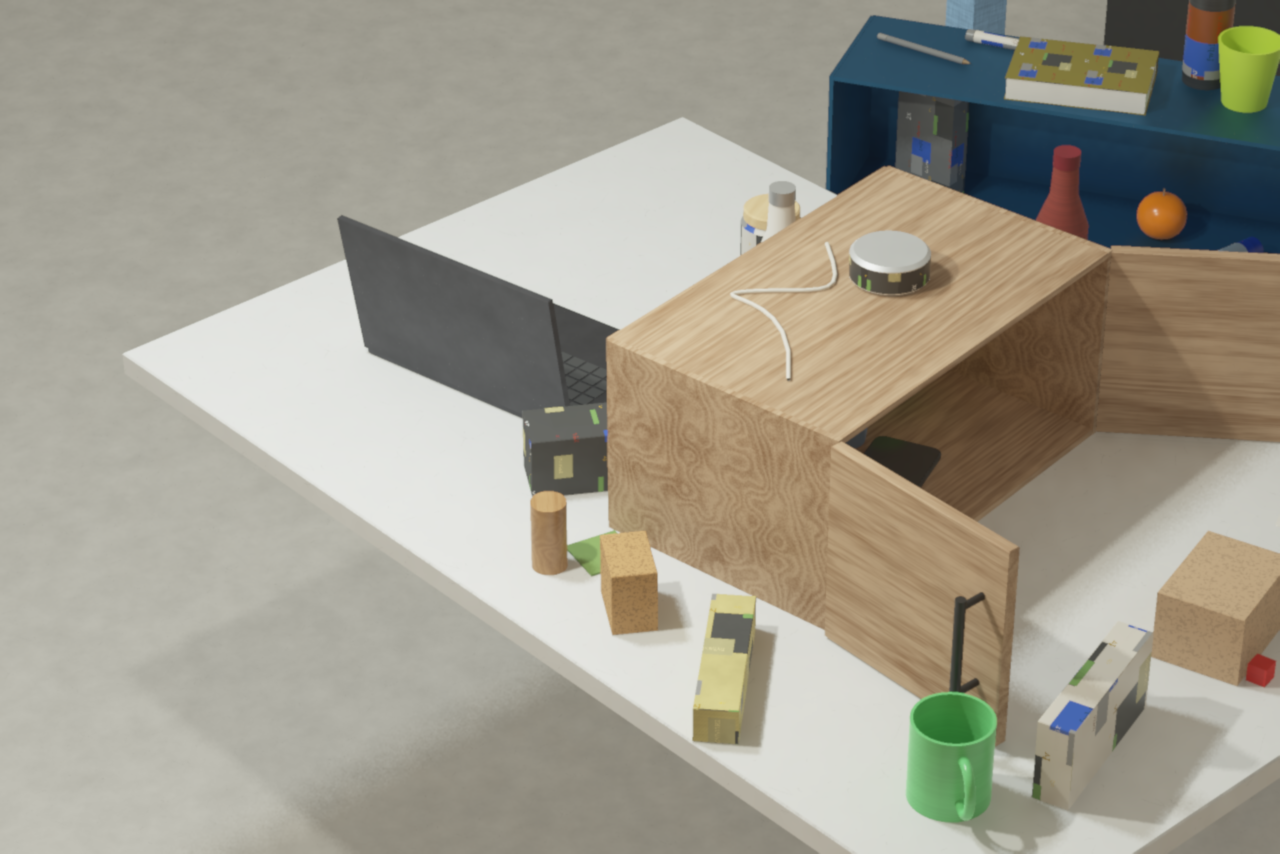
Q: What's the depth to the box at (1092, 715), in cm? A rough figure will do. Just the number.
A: 299
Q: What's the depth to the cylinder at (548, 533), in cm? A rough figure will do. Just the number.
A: 330
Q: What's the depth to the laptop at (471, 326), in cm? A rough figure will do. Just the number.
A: 353
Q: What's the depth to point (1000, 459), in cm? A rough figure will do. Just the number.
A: 349
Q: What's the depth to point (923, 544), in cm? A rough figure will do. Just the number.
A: 305
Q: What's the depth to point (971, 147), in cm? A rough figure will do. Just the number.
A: 449
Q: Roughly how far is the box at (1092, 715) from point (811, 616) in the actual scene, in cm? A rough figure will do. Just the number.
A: 37
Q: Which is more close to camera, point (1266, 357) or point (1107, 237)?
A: point (1266, 357)
